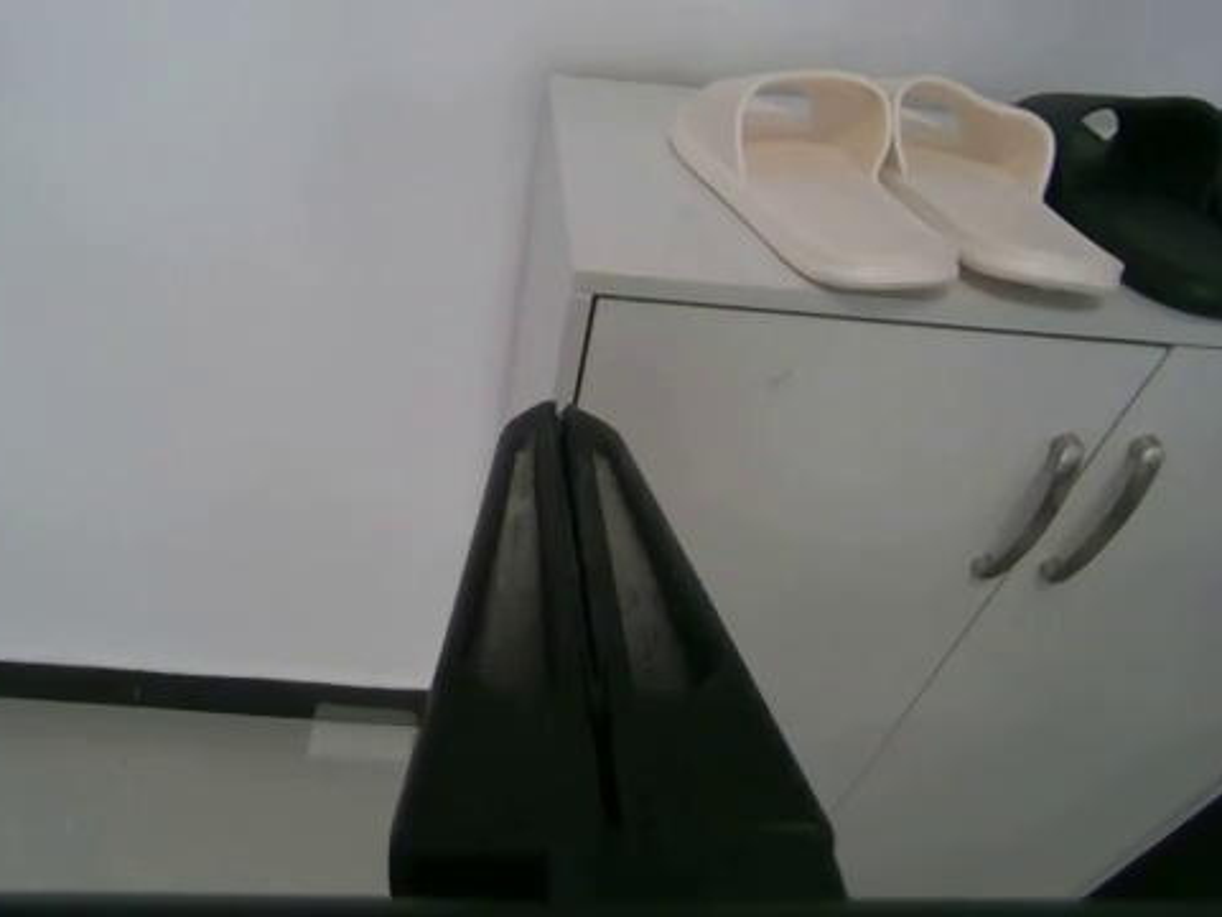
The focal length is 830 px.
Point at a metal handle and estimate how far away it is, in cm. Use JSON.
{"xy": [1146, 449], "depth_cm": 34.6}
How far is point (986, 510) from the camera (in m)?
0.374
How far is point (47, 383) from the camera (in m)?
0.645
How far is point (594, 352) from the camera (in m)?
0.313
